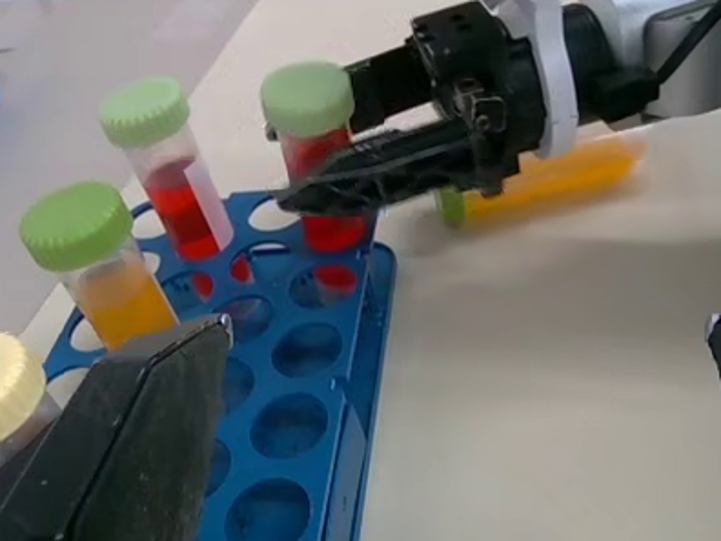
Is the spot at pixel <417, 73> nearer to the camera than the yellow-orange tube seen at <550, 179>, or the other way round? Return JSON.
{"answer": "spot at pixel <417, 73>"}

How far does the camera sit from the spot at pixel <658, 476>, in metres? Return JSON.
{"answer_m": 0.242}

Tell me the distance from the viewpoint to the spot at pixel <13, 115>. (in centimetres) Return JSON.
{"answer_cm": 56.4}

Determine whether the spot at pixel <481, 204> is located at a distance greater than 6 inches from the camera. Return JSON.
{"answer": true}

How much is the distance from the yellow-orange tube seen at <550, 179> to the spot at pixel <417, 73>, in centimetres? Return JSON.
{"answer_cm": 10.0}

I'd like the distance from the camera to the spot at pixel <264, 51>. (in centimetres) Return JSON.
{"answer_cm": 55.9}

